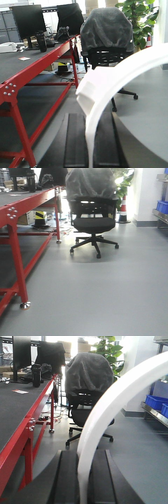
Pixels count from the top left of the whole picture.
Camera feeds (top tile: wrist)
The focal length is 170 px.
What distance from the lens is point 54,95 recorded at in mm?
2496

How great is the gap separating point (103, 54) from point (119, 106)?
2.207 feet

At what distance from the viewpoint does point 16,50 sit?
1.977m

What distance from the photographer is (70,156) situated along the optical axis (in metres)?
0.075

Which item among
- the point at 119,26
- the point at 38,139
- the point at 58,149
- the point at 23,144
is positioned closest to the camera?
the point at 58,149

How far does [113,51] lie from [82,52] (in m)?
0.424

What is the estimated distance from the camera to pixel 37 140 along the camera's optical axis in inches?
67.43

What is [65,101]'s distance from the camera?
2303 millimetres

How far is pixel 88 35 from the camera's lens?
2.072 metres

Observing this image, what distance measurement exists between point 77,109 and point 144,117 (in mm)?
755

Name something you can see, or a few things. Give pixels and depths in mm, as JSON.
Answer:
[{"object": "squared block", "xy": [90, 90], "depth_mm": 93}]

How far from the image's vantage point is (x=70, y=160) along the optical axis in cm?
7.4

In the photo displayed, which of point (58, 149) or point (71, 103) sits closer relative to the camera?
point (58, 149)

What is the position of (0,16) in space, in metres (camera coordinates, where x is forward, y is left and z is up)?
(2.228, 1.051, 0.857)

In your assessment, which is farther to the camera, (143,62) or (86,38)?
(86,38)

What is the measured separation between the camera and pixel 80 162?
0.240ft

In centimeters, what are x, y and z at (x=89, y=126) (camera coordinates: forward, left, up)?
(8.9, -0.3, -2.2)

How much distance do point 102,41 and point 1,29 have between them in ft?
4.354
